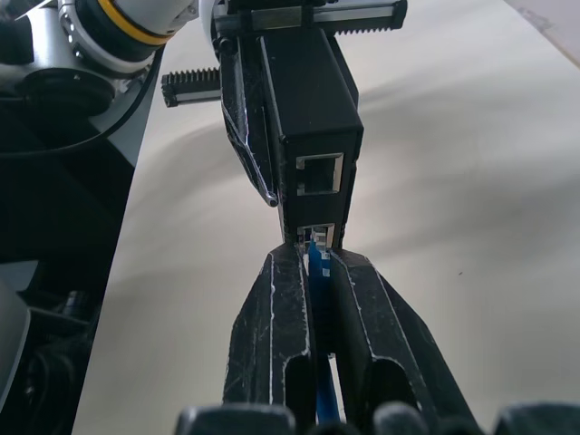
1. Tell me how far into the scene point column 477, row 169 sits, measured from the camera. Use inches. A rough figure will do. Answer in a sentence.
I'd estimate 9 inches.
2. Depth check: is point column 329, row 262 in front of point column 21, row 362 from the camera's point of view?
yes
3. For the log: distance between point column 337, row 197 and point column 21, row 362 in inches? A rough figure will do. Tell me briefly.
Around 12 inches, point to point.
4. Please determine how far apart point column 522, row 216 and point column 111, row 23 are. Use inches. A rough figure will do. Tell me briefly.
Looks like 11 inches.
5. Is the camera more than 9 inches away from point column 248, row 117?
no
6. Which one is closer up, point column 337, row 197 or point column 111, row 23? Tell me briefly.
point column 337, row 197
